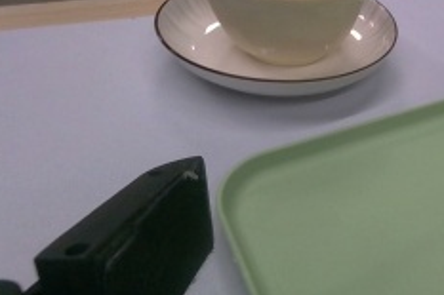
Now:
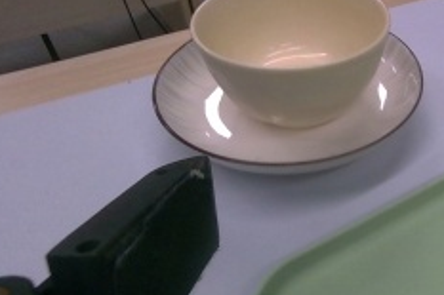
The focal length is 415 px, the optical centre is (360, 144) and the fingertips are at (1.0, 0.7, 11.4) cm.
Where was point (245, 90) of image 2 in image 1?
[239, 16]
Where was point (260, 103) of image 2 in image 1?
[250, 32]
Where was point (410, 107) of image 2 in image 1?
[384, 51]
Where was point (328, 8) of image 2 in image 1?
out of view
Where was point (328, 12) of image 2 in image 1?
out of view
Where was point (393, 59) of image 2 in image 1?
[372, 16]
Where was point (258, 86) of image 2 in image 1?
[251, 13]
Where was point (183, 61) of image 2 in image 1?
[185, 0]
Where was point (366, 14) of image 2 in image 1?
out of view
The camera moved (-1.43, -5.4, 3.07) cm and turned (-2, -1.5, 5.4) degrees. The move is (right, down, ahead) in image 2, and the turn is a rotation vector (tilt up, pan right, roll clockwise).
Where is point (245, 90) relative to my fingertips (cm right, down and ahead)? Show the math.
Same point in image 1: (239, 16)
Lens distortion: small
Corrected for the turn = (239, 16) rotated by (2, 1.5, -5.4) degrees = (237, 13)
Parallax in y = 13 - 90 = -77 px
Pixels from centre = 13 - 144 = -131 px
Depth = (focal length × move down - pixels from centre × move ahead) / parallax = (415 × (-5.4) - (-131) × 3.07) / (-77) = (-2241 - (-402.17)) / (-77) = -1838.83 / (-77) = 23.9 cm
Right of the camera = (x - centre x) × depth / focal length = (245 - 360) × 23.9 / 415 = -6.6 cm
Down from the camera = (y - centre y) × depth / focal length = (90 - 144) × 23.9 / 415 = -3.1 cm
Offset = (right, down, depth) - fingertips = (-6.6, -3.1, 23.9) - (1.0, 0.7, 11.4) = (-7.6, -3.8, 12.5) cm
Would the fingertips close on that exact spot? no
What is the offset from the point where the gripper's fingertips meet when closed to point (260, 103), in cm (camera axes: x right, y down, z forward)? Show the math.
Same point in image 1: (250, 32)
Lens distortion: small
Corrected for the turn = (250, 32) rotated by (2, 1.5, -5.4) degrees = (250, 28)
Parallax in y = 28 - 103 = -75 px
Pixels from centre = 28 - 144 = -116 px
Depth = (focal length × move down - pixels from centre × move ahead) / parallax = (415 × (-5.4) - (-116) × 3.07) / (-75) = (-2241 - (-356.12)) / (-75) = -1884.88 / (-75) = 25.1 cm
Right of the camera = (x - centre x) × depth / focal length = (260 - 360) × 25.1 / 415 = -6.0 cm
Down from the camera = (y - centre y) × depth / focal length = (103 - 144) × 25.1 / 415 = -2.5 cm
Offset = (right, down, depth) - fingertips = (-6.0, -2.5, 25.1) - (1.0, 0.7, 11.4) = (-7.0, -3.2, 13.7) cm
Would the fingertips close on that exact spot? no
